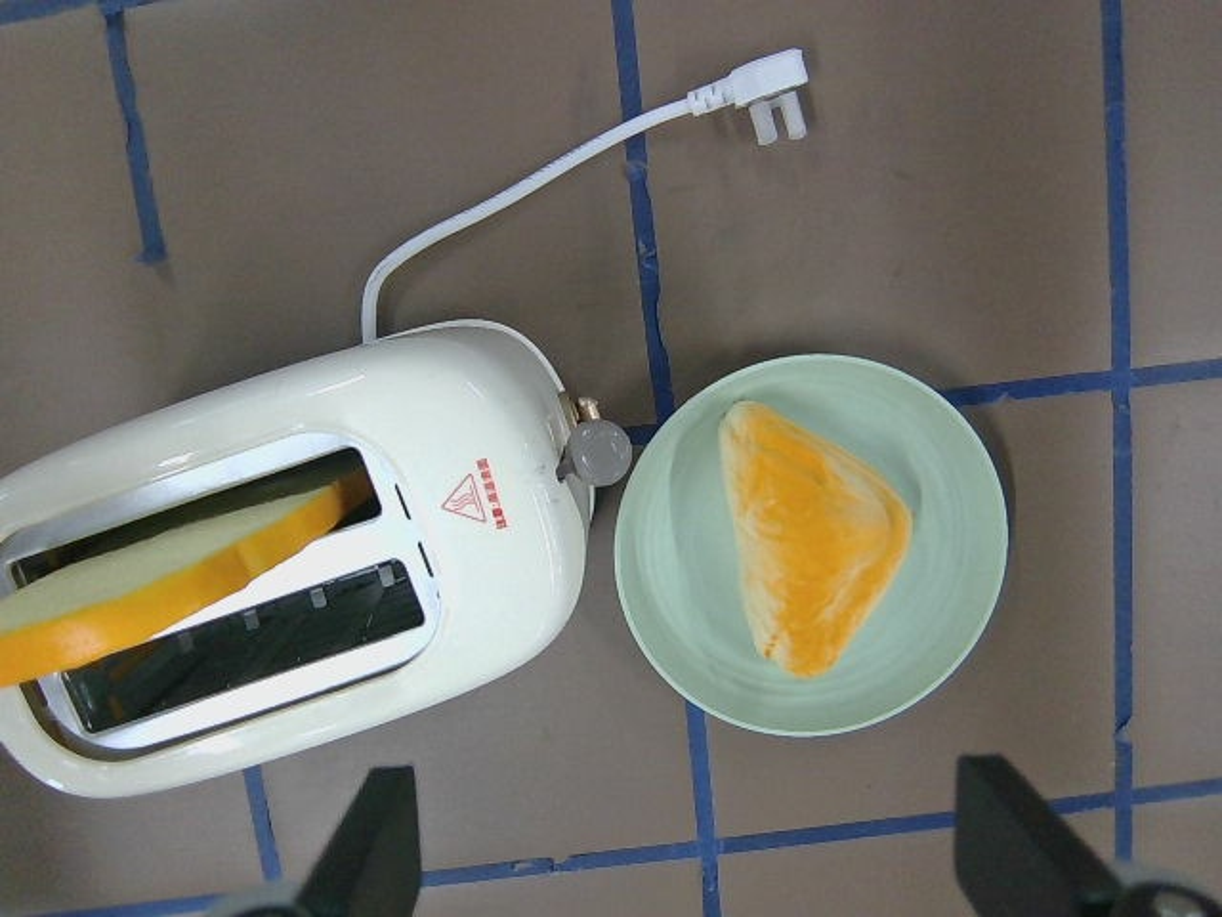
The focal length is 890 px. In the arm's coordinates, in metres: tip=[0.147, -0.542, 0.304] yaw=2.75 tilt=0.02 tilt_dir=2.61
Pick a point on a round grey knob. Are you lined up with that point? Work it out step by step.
Round grey knob: at (596, 457)
Going straight down, the gripper lands at: (631, 518)
Offset right in the picture ~ -0.015 m
Offset up in the picture ~ 0.042 m
Picture right, in the arm's axes = (cos(yaw), sin(yaw)) = (cos(2.75), sin(2.75)) = (-0.924, 0.382)
Picture up, in the arm's axes = (-sin(yaw), cos(yaw)) = (-0.382, -0.924)
Move = offset right * picture right + offset up * picture up = -0.015 * (-0.924, 0.382) + 0.042 * (-0.382, -0.924) = (-0.002, -0.045) m
Goal = tip + move = (0.147, -0.542) + (-0.002, -0.045) = (0.145, -0.587) m
Length of the move = sqrt((-0.002)**2 + (-0.045)**2) = 0.045 m
Lined up (within 0.02 m)? 0.045 >= 0.02, so no
